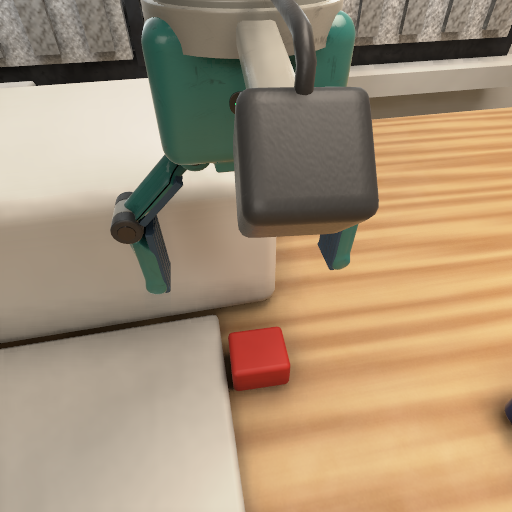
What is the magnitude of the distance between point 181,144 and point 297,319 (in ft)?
0.762

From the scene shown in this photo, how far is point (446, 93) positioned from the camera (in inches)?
39.85

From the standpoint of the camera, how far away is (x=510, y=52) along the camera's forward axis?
3.172 feet

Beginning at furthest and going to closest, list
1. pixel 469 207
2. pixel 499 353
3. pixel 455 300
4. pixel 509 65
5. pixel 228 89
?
1. pixel 509 65
2. pixel 469 207
3. pixel 455 300
4. pixel 499 353
5. pixel 228 89

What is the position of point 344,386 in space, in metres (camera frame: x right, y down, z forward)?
(0.071, 0.104, 0.276)

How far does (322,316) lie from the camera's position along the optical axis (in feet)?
1.076

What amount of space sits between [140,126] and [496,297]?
382 mm

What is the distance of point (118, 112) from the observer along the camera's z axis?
0.349 meters

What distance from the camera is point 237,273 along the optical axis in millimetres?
300

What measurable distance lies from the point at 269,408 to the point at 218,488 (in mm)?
66

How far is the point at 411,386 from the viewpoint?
0.901 feet

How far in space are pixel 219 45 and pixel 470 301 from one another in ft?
1.118

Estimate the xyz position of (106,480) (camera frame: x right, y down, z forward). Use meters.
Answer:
(-0.095, 0.142, 0.219)

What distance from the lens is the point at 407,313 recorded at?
32.9 centimetres

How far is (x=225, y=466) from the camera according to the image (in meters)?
0.224

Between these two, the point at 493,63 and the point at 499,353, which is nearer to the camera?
the point at 499,353

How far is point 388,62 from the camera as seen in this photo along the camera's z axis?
88.1 centimetres

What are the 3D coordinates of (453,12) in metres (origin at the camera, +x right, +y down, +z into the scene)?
(0.452, -0.558, 0.791)

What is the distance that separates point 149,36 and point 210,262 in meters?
0.195

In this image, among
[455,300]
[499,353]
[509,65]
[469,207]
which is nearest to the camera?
[499,353]

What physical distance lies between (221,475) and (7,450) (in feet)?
0.481

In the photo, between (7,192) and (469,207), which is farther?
(469,207)

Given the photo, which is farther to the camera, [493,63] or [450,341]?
[493,63]
